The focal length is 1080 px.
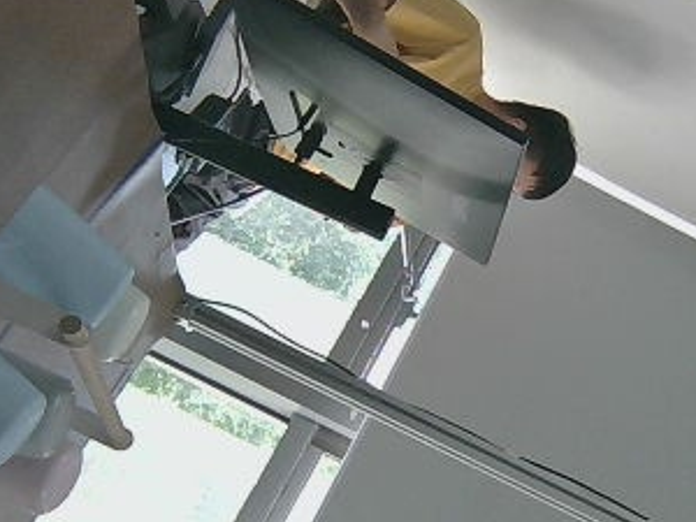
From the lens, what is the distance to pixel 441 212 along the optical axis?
130.2 cm

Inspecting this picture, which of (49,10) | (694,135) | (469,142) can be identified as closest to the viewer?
(49,10)

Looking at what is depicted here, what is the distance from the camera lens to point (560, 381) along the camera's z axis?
2777 millimetres

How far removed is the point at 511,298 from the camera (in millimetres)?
2862

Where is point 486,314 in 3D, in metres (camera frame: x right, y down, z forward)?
(0.366, 0.141, 2.845)

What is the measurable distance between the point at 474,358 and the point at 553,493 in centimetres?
144.9

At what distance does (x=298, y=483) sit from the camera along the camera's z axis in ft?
8.92

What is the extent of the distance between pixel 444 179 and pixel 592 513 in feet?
1.60

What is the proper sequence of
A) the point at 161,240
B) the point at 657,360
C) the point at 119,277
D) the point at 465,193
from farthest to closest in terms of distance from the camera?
the point at 657,360
the point at 161,240
the point at 465,193
the point at 119,277

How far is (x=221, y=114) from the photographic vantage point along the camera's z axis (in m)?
1.51

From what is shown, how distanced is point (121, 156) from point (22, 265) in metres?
0.37

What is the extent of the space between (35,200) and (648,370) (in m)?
2.31

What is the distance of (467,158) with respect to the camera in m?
1.09

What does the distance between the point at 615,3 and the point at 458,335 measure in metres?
0.93

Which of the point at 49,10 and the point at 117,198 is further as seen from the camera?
the point at 117,198

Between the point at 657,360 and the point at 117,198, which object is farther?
the point at 657,360

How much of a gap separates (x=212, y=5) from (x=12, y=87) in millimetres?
535

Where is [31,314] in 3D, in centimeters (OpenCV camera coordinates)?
(-19.0, 3.3, 67.6)

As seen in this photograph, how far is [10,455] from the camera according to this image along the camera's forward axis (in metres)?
0.70

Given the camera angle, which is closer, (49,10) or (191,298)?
(49,10)

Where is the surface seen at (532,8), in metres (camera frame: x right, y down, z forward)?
(0.433, -0.592, 2.550)

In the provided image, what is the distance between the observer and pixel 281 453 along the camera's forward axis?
8.982 ft

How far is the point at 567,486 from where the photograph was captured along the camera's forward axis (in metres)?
1.35
